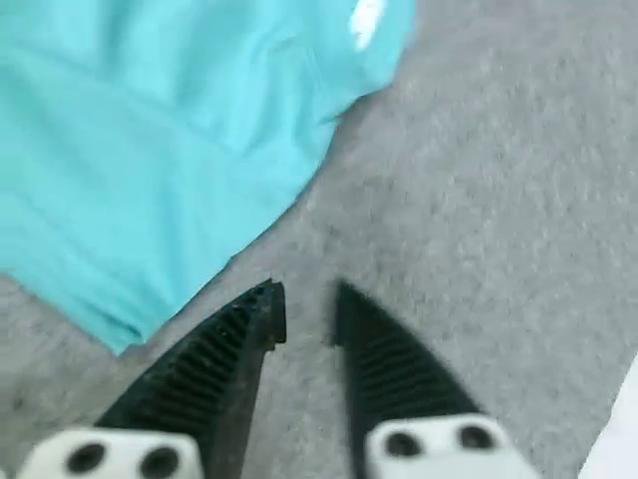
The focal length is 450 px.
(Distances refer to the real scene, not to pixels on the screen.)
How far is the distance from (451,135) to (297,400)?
18.5 centimetres

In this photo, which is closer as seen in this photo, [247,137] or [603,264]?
[247,137]

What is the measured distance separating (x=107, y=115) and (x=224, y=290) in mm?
95

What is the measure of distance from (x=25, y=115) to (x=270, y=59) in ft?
0.35

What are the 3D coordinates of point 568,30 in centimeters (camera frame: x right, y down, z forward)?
(18.4, -14.6, 32.7)

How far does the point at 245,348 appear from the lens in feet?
0.34

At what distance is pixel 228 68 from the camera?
0.21 metres

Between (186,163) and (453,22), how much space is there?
0.599 ft

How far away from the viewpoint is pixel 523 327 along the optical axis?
35.0 centimetres

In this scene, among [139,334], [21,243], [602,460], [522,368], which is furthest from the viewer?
[602,460]

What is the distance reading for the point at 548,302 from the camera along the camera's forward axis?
0.36 m

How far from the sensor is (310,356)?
0.25m

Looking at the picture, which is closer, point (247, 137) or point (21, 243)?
point (21, 243)

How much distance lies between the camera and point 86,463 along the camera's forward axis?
73mm

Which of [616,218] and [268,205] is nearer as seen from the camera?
[268,205]

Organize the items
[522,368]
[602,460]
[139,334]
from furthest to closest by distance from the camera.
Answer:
1. [602,460]
2. [522,368]
3. [139,334]

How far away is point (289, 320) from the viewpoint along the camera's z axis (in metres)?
0.24

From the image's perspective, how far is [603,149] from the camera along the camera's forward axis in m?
0.36

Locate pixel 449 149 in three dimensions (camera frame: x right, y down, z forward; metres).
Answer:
(0.085, -0.053, 0.286)

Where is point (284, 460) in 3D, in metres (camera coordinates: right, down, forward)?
(-0.016, 0.127, 0.254)

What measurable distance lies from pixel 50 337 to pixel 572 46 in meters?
0.38

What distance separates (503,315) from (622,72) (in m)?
0.22

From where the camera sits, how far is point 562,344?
376 millimetres
